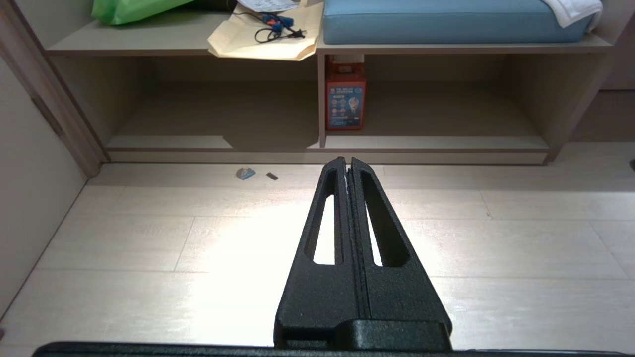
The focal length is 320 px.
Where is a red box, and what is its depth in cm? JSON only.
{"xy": [345, 75], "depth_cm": 110.9}
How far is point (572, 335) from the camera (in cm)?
73.8
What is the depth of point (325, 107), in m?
1.134
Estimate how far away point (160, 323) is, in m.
0.781
